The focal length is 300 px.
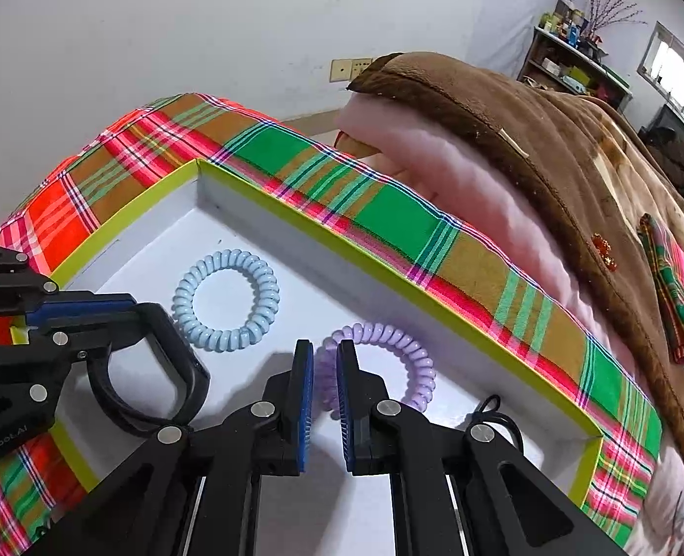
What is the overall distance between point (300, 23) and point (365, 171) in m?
0.825

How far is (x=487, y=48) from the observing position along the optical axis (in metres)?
1.115

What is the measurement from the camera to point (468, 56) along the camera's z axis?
1.114 metres

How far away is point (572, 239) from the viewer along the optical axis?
23.8 centimetres

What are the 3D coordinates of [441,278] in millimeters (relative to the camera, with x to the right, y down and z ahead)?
(58, 0, 168)

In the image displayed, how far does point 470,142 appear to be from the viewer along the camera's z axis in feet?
0.869

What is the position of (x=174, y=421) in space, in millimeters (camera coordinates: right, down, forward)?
(-65, 57, 96)

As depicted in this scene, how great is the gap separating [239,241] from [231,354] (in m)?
0.066

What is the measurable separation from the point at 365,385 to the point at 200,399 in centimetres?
6.6

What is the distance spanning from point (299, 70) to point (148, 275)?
93.4 centimetres

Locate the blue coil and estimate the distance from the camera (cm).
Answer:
[225, 300], 14.4 cm

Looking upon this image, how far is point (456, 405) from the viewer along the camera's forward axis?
13.1 cm

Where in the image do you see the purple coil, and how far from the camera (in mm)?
(402, 346), 139 mm

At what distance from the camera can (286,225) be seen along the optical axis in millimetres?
148

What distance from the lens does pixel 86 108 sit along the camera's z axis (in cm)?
46.2

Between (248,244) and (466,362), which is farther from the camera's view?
(248,244)

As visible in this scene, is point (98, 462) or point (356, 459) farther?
point (98, 462)

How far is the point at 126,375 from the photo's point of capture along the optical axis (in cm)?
11.5
